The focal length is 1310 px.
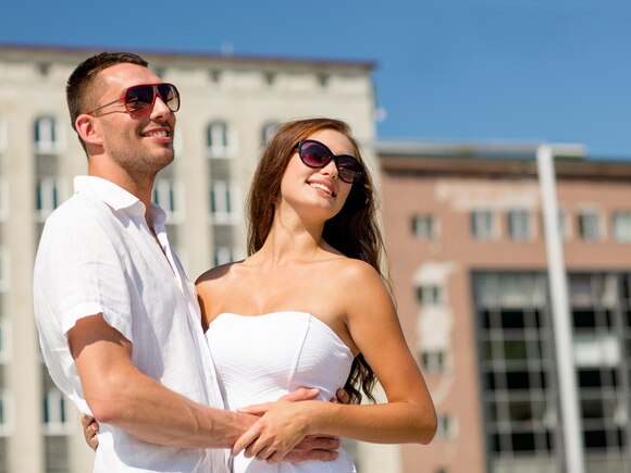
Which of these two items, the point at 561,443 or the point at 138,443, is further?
the point at 561,443

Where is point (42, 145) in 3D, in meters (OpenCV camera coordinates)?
(-12.49, -4.19, 59.91)

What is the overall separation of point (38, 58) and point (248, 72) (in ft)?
33.2

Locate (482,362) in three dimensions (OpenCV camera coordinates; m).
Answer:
(8.19, 6.19, 64.02)

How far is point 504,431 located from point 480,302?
645 centimetres

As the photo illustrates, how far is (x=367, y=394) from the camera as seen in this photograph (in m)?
4.75

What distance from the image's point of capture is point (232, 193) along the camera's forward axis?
6215 cm

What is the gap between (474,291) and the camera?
6571cm

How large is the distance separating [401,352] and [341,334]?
21 centimetres

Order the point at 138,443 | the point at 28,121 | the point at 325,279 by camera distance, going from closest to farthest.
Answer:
1. the point at 138,443
2. the point at 325,279
3. the point at 28,121

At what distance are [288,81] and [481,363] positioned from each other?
16813 mm

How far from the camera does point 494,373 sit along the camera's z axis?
64519 mm

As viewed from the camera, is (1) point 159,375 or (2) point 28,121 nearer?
(1) point 159,375

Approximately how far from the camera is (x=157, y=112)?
4147 millimetres

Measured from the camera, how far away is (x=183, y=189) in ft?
202

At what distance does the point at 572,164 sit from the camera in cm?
6900

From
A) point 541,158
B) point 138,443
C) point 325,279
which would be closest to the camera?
point 138,443

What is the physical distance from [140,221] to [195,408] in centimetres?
69

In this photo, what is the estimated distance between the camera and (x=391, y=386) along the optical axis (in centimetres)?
423

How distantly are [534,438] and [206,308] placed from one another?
62265 millimetres

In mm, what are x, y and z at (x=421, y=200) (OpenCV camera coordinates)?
(5340, -1807, 65724)

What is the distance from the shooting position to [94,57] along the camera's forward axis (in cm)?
419

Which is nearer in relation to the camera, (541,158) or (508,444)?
(541,158)
